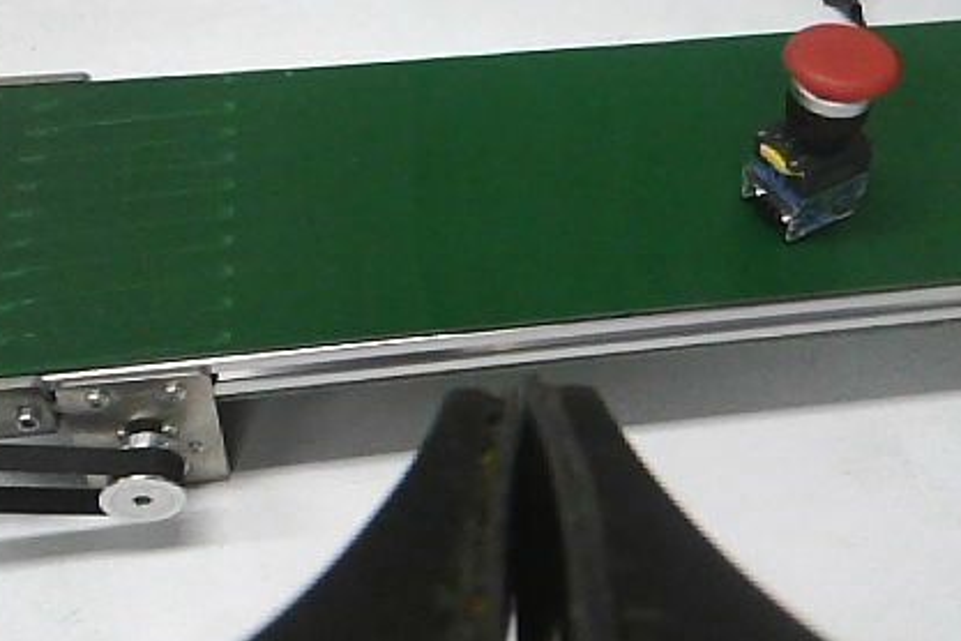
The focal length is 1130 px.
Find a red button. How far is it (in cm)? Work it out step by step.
Location: (844, 63)
Edges: (784, 62), (899, 62)
Apparent size = 899 - 784 = 115 px
Real size ≈ 3.8 cm
Distance = focal length * real size / apparent size = 1130 * 3.8 / 115 = 37.3 cm
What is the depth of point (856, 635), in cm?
39.1
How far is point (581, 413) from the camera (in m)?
0.111
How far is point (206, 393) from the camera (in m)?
0.382
